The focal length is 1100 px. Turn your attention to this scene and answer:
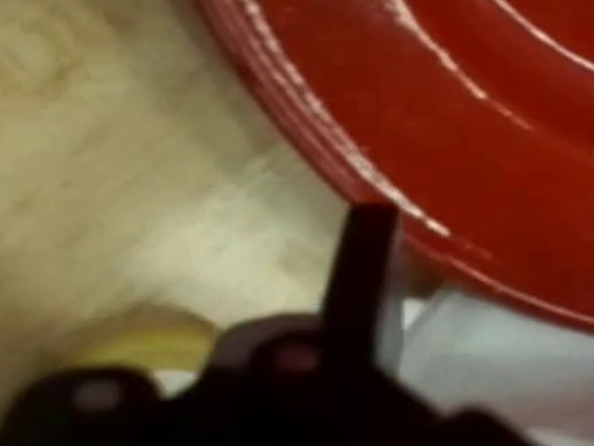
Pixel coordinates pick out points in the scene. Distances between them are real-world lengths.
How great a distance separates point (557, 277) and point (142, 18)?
0.09 m

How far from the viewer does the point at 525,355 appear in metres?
0.22

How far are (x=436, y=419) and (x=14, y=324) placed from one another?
0.13 metres

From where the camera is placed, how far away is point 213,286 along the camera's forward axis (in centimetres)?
22.1

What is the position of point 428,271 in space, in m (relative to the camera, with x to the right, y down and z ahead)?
(0.027, 0.010, 0.222)

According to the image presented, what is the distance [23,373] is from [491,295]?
0.287ft

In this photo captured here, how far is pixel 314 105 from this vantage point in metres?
0.19

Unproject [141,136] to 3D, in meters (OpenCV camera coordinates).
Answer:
(-0.028, -0.016, 0.210)

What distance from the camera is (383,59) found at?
0.20m

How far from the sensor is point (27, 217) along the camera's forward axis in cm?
21.0

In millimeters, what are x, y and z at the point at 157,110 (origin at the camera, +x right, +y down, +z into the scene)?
(-25, -21, 210)

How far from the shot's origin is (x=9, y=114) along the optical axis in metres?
0.20

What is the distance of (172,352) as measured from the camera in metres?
0.22

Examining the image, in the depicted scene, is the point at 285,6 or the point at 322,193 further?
the point at 322,193

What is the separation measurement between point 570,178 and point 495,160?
0.02 metres

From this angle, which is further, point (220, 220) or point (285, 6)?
point (220, 220)

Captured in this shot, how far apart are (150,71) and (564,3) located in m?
0.08

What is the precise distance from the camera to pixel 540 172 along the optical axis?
21.2cm

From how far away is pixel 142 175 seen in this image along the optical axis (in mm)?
212

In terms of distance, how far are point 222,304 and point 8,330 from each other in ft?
0.12
